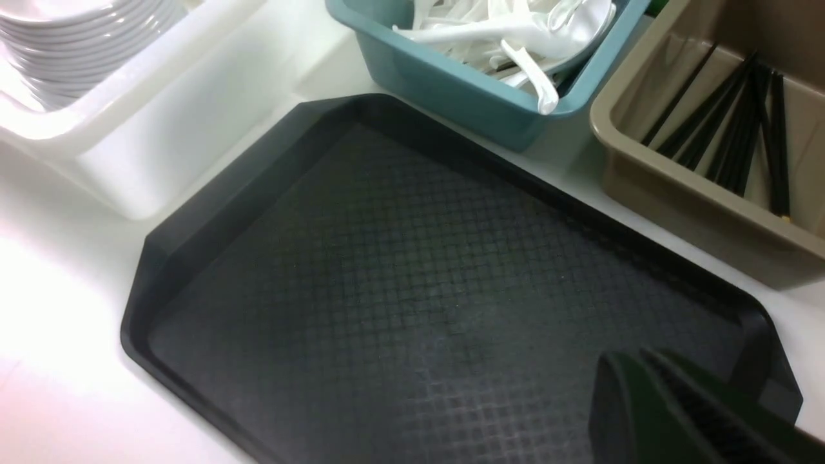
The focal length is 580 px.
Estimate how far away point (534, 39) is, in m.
0.482
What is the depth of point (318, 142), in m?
0.505
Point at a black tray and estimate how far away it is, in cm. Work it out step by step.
Position in the image: (387, 258)
Opposite edges: (134, 279), (722, 279)
Apparent size = 722 - 134 = 588 px
Physical size ≈ 44.1 cm
Depth = focal length * physical size / apparent size = 580 * 44.1 / 588 = 43.5 cm
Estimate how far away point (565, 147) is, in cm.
53.2
